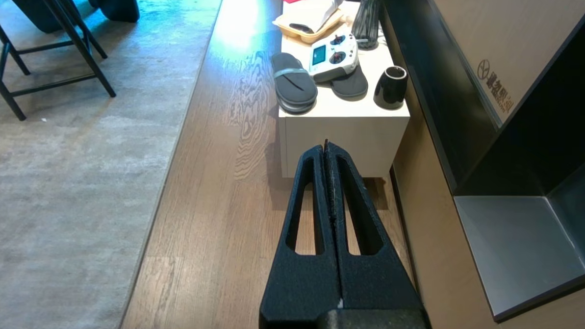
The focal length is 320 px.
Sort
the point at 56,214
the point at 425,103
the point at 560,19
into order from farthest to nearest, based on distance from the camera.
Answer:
the point at 56,214 > the point at 425,103 > the point at 560,19

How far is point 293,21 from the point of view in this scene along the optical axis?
1122 millimetres

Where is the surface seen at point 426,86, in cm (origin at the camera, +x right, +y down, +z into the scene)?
(40.5, -23.6, 93.9)

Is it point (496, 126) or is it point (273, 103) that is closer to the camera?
point (496, 126)

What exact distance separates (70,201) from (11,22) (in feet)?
5.385

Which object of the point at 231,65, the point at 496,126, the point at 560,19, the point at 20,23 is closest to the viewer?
the point at 560,19

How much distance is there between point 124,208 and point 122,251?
17.5 centimetres

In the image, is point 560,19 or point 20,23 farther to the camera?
point 20,23

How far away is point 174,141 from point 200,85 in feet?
1.286

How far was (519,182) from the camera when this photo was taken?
729 mm

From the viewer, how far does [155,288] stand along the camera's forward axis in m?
1.009

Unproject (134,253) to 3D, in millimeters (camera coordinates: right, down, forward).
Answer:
(-540, 304, 1075)

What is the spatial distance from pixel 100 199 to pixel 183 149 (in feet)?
1.214

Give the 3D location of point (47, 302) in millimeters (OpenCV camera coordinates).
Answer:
(-764, 432, 979)

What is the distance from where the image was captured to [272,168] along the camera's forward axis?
1.300 meters

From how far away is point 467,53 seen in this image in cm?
72.4

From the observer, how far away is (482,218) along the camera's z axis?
736 mm

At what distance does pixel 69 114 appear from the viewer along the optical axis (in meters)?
1.502

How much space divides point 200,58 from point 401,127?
1.295m

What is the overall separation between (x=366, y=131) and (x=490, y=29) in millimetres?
411

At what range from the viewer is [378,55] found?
1.100 m

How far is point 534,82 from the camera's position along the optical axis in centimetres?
53.0

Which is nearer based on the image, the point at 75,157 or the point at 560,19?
the point at 560,19
